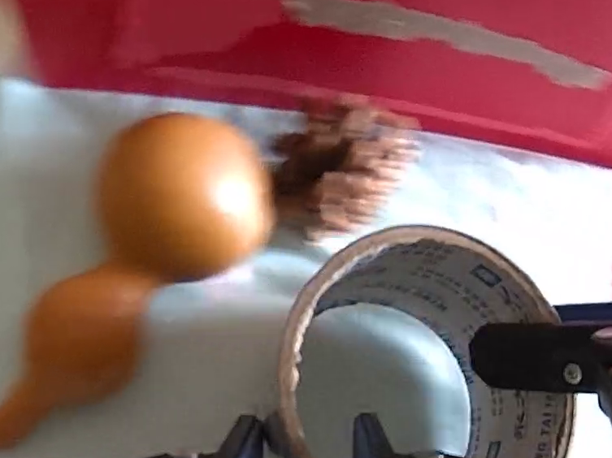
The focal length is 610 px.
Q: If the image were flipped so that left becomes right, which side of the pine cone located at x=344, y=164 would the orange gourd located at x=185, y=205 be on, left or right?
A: right
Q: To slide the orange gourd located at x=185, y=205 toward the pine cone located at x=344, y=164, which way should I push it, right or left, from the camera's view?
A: right
